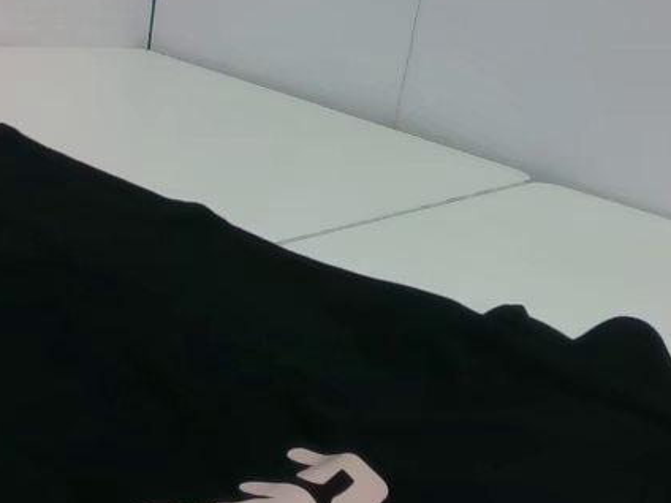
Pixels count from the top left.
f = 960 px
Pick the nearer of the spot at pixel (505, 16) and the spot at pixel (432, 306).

the spot at pixel (432, 306)

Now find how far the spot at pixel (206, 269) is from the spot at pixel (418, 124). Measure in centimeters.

50.7 centimetres

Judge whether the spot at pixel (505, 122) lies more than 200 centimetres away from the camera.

no

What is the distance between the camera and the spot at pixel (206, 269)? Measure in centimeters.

54.1 centimetres

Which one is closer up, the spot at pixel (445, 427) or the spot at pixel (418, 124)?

the spot at pixel (445, 427)

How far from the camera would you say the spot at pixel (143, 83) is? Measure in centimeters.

99.7 centimetres

